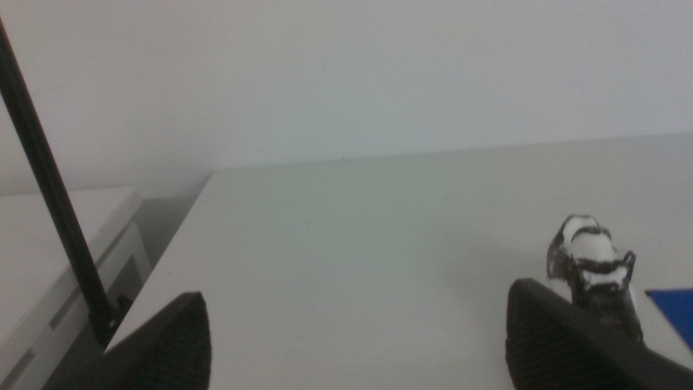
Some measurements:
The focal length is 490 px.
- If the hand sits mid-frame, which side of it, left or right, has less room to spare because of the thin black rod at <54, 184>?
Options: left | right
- left
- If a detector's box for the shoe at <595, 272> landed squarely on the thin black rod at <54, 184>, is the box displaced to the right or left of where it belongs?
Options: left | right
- left
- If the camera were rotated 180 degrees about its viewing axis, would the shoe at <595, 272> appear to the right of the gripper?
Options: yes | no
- no
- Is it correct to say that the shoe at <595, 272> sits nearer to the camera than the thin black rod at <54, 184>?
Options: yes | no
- yes
